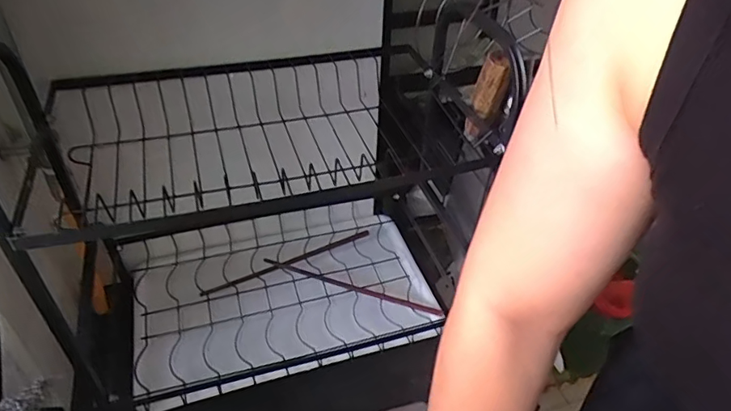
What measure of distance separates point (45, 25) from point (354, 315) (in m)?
0.525

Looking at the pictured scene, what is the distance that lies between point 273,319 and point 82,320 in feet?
0.804

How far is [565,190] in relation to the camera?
304mm

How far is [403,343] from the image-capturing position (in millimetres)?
618

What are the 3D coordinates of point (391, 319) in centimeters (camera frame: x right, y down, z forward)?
(3.3, 14.2, 63.8)

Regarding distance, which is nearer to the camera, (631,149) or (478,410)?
(631,149)

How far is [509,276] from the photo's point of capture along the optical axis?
352 millimetres

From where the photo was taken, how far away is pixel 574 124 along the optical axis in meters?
0.286

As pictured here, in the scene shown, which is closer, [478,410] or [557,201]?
[557,201]

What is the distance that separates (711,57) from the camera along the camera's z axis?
20.2cm

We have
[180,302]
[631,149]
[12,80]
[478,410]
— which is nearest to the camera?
[631,149]

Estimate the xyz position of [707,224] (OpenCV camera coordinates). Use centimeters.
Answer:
(15.1, 0.8, 22.7)

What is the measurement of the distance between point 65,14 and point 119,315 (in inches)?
15.11

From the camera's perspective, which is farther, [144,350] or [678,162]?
[144,350]

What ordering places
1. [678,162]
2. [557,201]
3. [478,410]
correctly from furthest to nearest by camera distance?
[478,410], [557,201], [678,162]

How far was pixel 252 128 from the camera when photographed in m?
0.554

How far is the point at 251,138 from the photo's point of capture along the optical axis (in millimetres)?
567

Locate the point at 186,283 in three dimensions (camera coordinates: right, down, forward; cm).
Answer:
(-23.2, 10.1, 66.6)

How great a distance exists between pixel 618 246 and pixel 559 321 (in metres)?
0.086

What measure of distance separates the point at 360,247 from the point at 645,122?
1.710 ft

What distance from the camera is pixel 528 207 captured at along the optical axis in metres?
0.327

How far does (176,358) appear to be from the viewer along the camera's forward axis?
581mm

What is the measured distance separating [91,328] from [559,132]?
2.015ft
